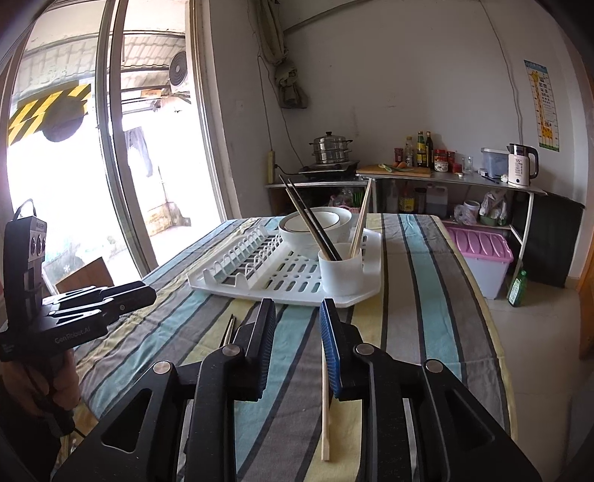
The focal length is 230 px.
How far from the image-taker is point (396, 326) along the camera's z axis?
0.911 ft

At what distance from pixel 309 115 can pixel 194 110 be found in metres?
0.909

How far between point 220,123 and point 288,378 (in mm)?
1396

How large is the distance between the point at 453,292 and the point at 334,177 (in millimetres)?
1175

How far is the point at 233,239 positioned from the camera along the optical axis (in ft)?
2.101

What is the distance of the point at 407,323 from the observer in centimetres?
27.7

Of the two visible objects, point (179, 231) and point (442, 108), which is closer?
point (442, 108)

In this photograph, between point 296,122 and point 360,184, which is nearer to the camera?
point 360,184

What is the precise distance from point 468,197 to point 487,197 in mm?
233

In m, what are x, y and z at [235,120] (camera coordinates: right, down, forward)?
(-0.383, -0.765, 1.283)

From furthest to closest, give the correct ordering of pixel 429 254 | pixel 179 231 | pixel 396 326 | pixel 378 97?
pixel 179 231 → pixel 378 97 → pixel 429 254 → pixel 396 326

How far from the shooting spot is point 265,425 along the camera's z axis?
0.576ft

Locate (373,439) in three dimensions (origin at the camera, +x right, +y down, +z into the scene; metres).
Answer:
(0.019, 0.049, 0.039)

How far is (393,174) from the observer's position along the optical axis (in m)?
1.154

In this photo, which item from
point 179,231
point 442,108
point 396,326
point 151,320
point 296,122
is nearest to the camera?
point 396,326

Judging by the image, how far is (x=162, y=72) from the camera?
206.5cm

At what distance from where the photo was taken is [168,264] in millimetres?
571

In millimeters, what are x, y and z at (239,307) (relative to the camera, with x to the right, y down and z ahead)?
(-96, 111, 367)

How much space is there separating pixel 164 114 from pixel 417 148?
3143mm

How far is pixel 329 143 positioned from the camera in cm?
141.1

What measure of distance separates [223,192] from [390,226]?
112.4cm

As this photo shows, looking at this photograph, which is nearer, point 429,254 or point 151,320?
point 151,320

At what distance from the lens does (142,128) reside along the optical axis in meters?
2.144
